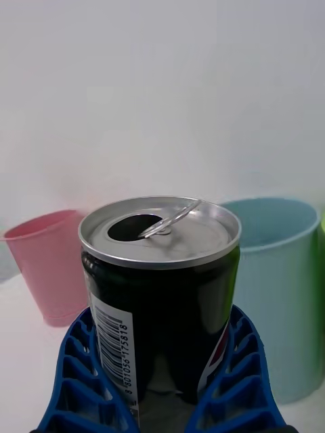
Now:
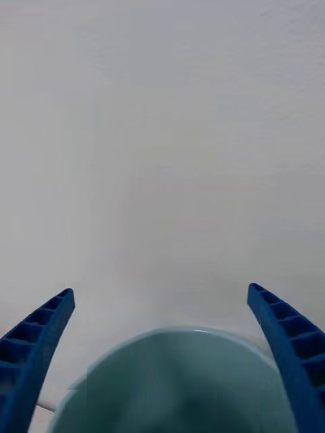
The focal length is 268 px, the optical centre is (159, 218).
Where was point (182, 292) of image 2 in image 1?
[243, 172]
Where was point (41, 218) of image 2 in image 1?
[162, 145]
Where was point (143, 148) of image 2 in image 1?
[217, 91]
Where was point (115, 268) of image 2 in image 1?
[204, 166]
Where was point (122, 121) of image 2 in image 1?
[206, 79]
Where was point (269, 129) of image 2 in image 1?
[278, 66]
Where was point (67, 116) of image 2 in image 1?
[178, 83]
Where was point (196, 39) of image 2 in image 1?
[240, 32]
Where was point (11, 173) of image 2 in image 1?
[146, 122]
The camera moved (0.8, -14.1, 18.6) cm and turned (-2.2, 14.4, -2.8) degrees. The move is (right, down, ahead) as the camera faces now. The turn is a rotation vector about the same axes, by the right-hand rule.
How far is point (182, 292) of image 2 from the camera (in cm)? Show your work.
Match in image 1: (243, 172)
Lens distortion: small
With the camera's turn undone = (243, 172) rotated by (2.2, -14.4, 2.8) degrees = (176, 166)
Parallax in y = 166 - 292 = -126 px
Pixels from centre = 166 - 218 = -52 px
Depth = (focal length * move down - pixels from centre * move ahead) / parallax = (268 * (-14.1) - (-52) * 18.6) / (-126) = (-3778.8 - (-967.2)) / (-126) = -2811.6 / (-126) = 22.3 cm
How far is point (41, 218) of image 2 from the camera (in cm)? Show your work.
Match in image 1: (162, 145)
Lens distortion: small
With the camera's turn undone = (162, 145) rotated by (2.2, -14.4, 2.8) degrees = (97, 130)
Parallax in y = 130 - 218 = -88 px
Pixels from centre = 130 - 218 = -88 px
Depth = (focal length * move down - pixels from centre * move ahead) / parallax = (268 * (-14.1) - (-88) * 18.6) / (-88) = (-3778.8 - (-1636.8)) / (-88) = -2142 / (-88) = 24.3 cm
